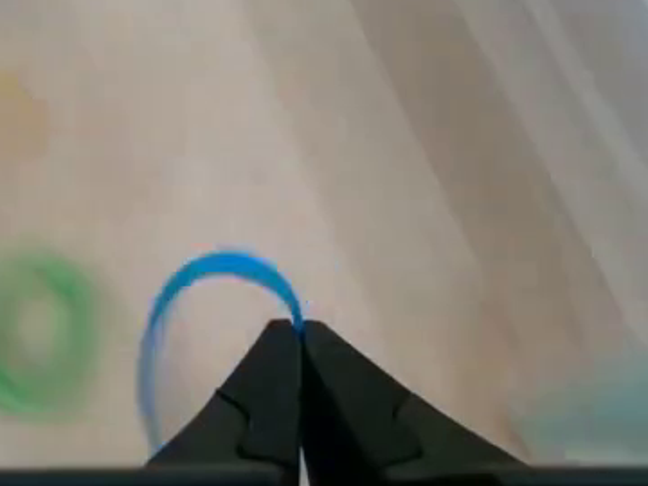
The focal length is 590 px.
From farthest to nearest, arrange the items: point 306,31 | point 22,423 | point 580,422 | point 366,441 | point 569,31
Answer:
point 569,31 > point 306,31 > point 580,422 > point 22,423 > point 366,441

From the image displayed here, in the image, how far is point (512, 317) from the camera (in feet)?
0.781

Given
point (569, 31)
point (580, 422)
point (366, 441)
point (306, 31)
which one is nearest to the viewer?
point (366, 441)

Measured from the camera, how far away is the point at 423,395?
0.220 meters

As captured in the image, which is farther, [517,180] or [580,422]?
[517,180]

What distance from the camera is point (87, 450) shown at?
186 millimetres

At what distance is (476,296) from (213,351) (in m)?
0.104

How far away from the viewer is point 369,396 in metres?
0.075

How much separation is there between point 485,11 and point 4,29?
21.3cm

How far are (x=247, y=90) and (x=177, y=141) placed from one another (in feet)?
0.123

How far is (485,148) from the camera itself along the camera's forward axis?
259 millimetres

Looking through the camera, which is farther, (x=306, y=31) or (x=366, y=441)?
(x=306, y=31)

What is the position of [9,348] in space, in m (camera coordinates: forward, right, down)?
(0.189, -0.108, 0.036)

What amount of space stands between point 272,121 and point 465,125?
0.084 m

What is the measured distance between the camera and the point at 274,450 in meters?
0.060

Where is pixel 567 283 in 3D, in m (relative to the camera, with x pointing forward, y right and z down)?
(0.248, 0.096, 0.016)

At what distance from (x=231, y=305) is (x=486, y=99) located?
145 millimetres

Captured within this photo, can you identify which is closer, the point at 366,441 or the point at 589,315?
the point at 366,441

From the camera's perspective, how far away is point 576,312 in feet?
0.805

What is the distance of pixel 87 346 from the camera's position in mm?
196

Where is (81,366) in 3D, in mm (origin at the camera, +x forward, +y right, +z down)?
(193, -84, 43)

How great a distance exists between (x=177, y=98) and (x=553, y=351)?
178 mm

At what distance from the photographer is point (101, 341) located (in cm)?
19.7
